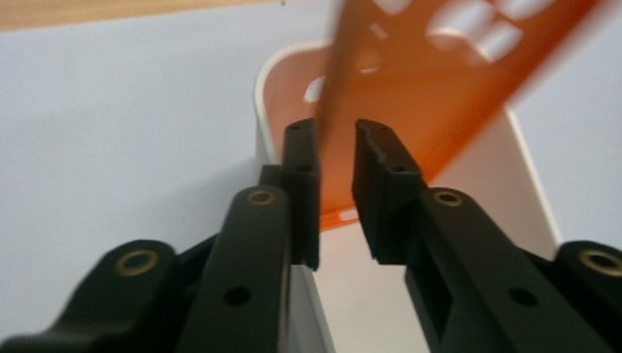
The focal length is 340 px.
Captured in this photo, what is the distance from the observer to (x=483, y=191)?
0.148 m

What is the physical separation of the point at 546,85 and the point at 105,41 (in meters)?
0.311

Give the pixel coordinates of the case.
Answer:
(416, 93)

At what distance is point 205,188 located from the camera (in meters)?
0.189

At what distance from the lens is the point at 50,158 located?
0.177 m

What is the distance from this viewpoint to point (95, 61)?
0.194m

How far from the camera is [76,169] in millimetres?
178

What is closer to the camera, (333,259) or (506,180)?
(506,180)

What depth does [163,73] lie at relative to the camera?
0.200 m

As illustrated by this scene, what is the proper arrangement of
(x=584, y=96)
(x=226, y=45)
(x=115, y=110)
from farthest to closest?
(x=584, y=96), (x=226, y=45), (x=115, y=110)

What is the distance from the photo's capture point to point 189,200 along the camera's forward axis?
0.186m

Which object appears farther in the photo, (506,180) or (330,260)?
(330,260)

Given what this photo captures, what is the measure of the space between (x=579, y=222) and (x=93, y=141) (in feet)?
1.047

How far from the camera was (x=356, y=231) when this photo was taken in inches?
7.86

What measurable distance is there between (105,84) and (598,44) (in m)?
0.376

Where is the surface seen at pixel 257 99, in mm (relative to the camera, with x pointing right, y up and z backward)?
(-17, 25, -108)

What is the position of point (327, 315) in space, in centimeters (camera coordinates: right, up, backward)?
(0.9, -7.7, -18.6)

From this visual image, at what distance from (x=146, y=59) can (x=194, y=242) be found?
113 mm
